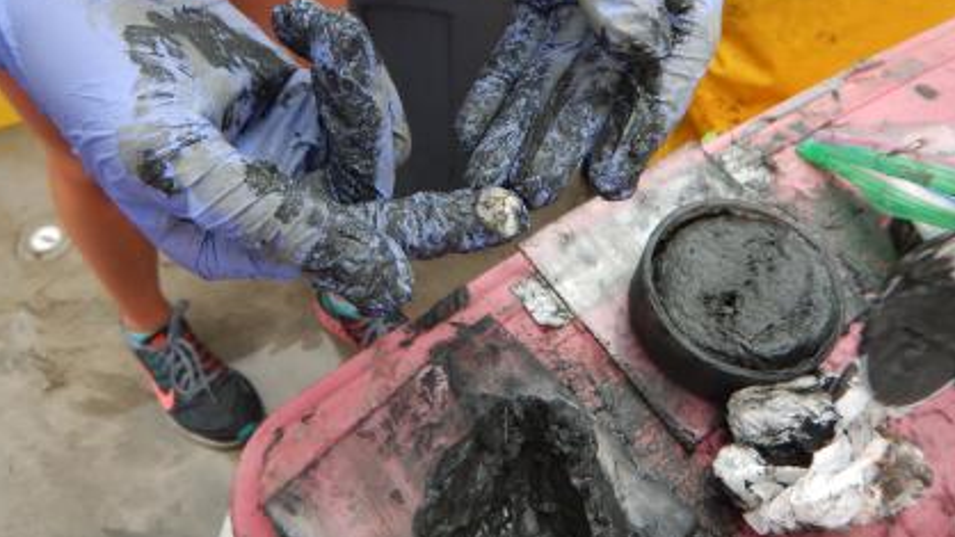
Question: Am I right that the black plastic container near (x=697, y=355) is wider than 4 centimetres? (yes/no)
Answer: yes

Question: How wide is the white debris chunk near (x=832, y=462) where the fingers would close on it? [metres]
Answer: 0.07 metres

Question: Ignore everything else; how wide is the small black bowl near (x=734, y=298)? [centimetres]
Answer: 8 centimetres

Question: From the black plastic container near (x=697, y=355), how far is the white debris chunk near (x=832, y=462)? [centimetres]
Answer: 6 centimetres

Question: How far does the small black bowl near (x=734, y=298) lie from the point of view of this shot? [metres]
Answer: 0.40 metres

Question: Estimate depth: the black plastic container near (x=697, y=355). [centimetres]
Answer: 39 centimetres

